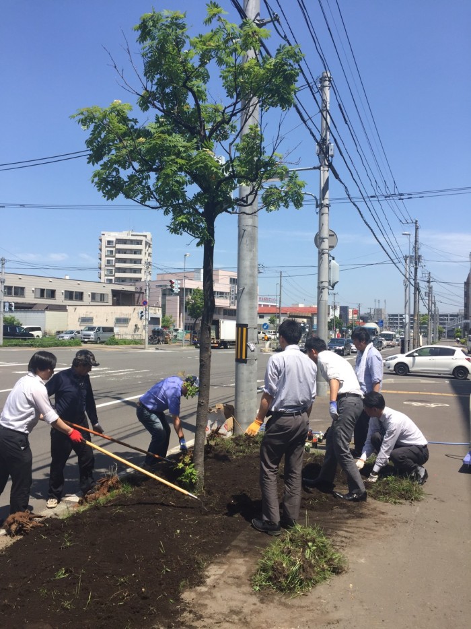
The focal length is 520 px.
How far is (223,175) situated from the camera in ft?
18.8

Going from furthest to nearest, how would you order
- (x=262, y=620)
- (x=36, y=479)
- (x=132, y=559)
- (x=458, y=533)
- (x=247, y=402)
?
1. (x=247, y=402)
2. (x=36, y=479)
3. (x=458, y=533)
4. (x=132, y=559)
5. (x=262, y=620)

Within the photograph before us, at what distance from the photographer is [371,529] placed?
15.7ft

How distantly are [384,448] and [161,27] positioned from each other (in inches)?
205

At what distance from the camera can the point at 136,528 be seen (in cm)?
444

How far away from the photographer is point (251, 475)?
20.0 ft

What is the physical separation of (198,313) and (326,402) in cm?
5168

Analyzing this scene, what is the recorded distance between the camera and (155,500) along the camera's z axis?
522 cm

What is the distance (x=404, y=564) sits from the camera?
13.4 feet

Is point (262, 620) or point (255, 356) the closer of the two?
point (262, 620)

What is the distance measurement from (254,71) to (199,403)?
143 inches

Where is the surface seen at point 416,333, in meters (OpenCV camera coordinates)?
(15.07, 1.60, 43.78)

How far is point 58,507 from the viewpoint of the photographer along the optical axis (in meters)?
5.50

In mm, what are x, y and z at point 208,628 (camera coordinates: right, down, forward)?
(-161, 1906, 3186)

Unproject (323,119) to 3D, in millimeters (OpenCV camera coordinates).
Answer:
(2492, -5528, 14891)

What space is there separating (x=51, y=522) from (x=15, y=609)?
4.60ft

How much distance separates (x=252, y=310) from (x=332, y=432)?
372 cm

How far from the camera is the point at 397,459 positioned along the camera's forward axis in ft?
20.0

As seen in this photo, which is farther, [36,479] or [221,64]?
[36,479]

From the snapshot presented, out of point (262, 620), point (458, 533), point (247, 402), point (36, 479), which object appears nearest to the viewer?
point (262, 620)

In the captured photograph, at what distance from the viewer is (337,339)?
4722cm

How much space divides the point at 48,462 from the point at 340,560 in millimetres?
5262
